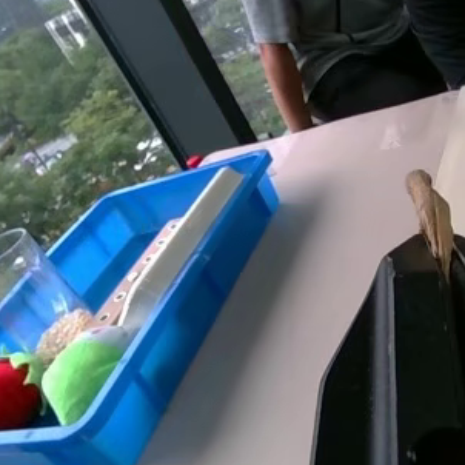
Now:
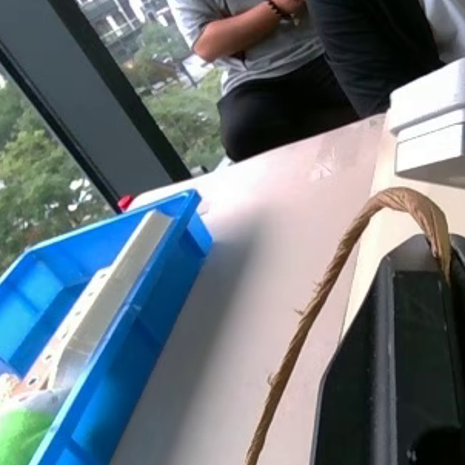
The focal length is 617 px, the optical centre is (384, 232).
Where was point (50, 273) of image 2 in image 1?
[123, 220]
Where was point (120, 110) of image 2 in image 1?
[197, 73]
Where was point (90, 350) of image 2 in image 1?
[159, 292]
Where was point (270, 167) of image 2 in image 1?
[340, 135]
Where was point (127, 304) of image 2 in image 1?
[196, 252]
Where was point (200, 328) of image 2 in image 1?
[264, 283]
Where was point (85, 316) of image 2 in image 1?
[156, 261]
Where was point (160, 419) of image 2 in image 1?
[221, 365]
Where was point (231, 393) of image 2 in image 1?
[292, 346]
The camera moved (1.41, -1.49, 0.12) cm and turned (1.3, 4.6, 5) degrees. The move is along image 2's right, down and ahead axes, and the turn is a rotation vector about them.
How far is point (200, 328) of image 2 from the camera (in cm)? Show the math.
Same point in image 1: (264, 283)
Lens distortion: small
With the camera's turn undone = (264, 283) rotated by (-1.3, -4.6, -5) degrees = (217, 311)
Parallax in x = 217 − 200 = 17 px
Pixels from centre = 217 − 384 = -167 px
Depth = (focal length × move right − pixels from centre × move ahead) / parallax = (617 × 1.41 − (-167) × 0.12) / 17 = (869.97 − (-20.04)) / 17 = 890.01 / 17 = 52.4 cm
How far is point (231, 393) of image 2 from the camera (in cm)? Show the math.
Same point in image 1: (292, 346)
Lens distortion: small
With the camera's turn undone = (292, 346) rotated by (-1.3, -4.6, -5) degrees = (251, 372)
Parallax in y = 372 − 393 = -21 px
Pixels from centre = 372 − 232 = 140 px
Depth = (focal length × move down − pixels from centre × move ahead) / parallax = (617 × (-1.49) − 140 × 0.12) / (-21) = (-919.33 − 16.8) / (-21) = -936.13 / (-21) = 44.6 cm
